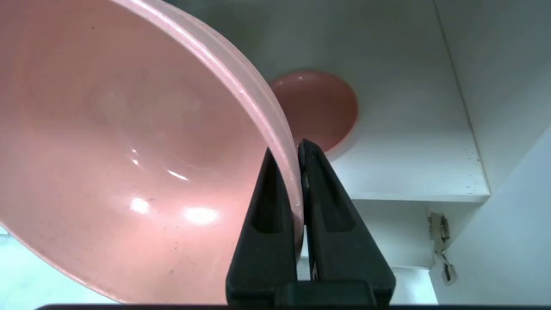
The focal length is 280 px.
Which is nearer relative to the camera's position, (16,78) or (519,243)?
(16,78)

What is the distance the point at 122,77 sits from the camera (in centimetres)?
13.6

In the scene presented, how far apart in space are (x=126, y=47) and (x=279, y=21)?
0.471 metres

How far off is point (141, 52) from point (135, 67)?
0.011 meters

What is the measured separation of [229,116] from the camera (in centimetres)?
13.5

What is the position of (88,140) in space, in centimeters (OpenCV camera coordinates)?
(-10.0, -0.9, 14.9)

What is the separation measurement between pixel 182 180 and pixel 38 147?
71 mm

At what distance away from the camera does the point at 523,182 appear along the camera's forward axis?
21.7 cm

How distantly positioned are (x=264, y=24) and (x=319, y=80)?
0.226 m

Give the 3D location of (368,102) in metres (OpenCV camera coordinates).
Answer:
(0.124, -0.072, 0.376)

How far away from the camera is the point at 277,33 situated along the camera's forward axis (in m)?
0.520

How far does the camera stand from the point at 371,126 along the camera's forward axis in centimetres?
35.3

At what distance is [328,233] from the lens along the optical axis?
0.077 metres

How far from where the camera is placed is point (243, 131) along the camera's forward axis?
13.5 centimetres

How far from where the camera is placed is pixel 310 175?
3.80 inches

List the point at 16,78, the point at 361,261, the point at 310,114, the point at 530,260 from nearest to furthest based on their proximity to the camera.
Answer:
the point at 361,261, the point at 16,78, the point at 530,260, the point at 310,114

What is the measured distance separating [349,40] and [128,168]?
410 millimetres

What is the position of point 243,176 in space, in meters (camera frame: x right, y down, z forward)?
(-0.016, 0.010, 0.144)

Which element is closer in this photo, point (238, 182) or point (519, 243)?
point (238, 182)

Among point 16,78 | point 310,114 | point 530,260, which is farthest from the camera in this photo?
point 310,114

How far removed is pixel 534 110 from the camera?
0.197 meters

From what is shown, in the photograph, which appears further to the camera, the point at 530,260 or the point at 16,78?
the point at 530,260

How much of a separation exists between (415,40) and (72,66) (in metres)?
0.435
